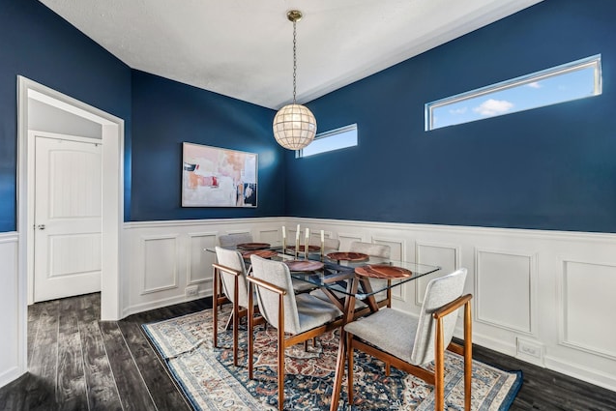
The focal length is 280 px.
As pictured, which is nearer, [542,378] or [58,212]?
[542,378]

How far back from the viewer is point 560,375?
6.60 feet

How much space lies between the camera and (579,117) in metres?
2.00

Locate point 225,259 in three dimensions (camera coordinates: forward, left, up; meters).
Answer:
(2.29, 0.68, -0.45)

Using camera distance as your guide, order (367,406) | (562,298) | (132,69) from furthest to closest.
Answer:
(132,69) → (562,298) → (367,406)

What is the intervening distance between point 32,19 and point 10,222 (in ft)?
5.04

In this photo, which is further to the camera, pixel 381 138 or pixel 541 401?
pixel 381 138

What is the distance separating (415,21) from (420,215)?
1.82 meters

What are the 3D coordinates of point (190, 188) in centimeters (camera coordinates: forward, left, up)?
(367, 157, 23)

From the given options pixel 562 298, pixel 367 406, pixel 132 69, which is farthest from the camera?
pixel 132 69

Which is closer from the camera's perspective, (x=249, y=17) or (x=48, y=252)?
(x=249, y=17)

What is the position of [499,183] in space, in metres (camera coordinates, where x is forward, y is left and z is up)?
(2.39, -1.67, 0.19)

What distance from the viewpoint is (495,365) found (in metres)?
2.16

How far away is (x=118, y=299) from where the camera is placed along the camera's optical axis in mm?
3013

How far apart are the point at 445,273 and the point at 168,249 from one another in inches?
127

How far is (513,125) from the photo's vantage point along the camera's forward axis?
231 cm

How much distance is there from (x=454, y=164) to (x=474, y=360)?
5.64 feet

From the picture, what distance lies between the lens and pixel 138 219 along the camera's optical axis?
3.28 meters

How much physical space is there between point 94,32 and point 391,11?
2685mm

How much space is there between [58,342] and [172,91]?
9.70 ft

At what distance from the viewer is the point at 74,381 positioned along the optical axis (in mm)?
1955

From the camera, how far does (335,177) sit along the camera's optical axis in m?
3.86

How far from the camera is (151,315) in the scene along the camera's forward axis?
3.15 m
